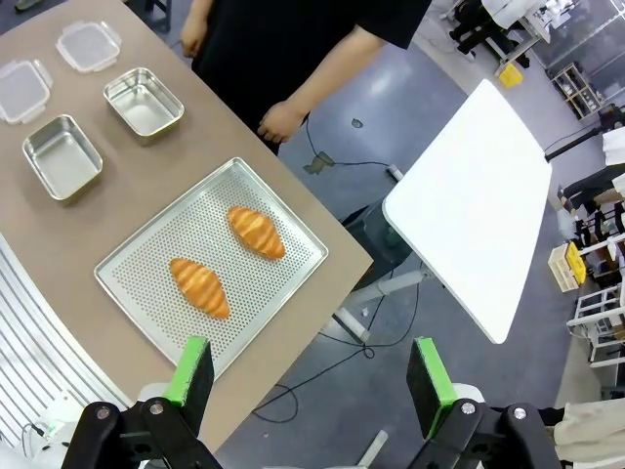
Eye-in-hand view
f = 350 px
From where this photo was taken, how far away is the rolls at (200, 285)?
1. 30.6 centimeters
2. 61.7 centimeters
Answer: 2
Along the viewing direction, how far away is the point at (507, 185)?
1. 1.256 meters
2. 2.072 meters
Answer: 1
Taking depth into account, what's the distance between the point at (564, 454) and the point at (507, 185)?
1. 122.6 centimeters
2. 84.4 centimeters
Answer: 1
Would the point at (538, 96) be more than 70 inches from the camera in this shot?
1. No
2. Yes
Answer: 2
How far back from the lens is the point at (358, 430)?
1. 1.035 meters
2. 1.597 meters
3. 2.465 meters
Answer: 2
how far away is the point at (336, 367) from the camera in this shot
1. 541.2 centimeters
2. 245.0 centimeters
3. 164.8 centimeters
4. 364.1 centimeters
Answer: 3
